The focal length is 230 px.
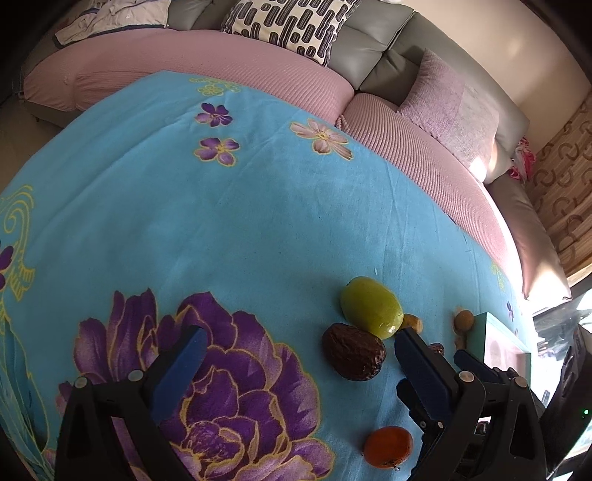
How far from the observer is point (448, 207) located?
0.355m

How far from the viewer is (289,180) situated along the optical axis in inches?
7.71

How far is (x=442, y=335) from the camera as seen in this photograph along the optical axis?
19.7 cm

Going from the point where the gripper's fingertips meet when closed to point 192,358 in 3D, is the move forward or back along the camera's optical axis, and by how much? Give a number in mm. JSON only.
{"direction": "back", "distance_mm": 43}

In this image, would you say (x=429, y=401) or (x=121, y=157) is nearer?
(x=429, y=401)

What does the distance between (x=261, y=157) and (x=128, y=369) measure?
198 millimetres

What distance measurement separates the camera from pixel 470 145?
1.670ft

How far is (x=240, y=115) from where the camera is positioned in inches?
8.31

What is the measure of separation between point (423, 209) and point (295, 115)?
21.7cm

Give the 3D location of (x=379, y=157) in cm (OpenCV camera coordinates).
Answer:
(11.6, -15.1, 29.2)

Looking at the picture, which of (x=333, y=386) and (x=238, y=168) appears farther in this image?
(x=238, y=168)

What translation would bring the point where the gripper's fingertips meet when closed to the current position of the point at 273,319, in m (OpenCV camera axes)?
(-0.016, 0.002, 0.007)

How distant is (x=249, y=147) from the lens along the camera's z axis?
19.4cm

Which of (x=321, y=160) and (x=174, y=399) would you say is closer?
(x=174, y=399)

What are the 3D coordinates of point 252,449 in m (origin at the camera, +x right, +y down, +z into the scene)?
(-0.027, 0.107, 0.094)

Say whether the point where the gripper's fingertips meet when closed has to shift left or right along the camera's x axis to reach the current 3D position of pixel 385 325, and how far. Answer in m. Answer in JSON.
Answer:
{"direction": "right", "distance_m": 0.058}

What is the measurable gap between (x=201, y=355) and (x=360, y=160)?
276 millimetres

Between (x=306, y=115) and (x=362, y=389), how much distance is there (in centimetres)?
32.1

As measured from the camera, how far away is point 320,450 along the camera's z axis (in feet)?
0.354

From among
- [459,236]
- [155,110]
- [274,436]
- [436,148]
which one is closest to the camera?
[274,436]

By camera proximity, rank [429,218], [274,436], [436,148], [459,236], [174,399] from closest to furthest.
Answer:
1. [174,399]
2. [274,436]
3. [429,218]
4. [459,236]
5. [436,148]

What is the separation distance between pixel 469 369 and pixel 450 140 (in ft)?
2.226

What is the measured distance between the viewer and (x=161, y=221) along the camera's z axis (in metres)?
0.131

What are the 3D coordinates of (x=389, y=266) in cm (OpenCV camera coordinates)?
(8.4, 0.6, 20.3)

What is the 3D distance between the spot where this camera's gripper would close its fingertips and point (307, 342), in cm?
2.1

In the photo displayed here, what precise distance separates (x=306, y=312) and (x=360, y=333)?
0.127ft

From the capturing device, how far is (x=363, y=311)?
0.472ft
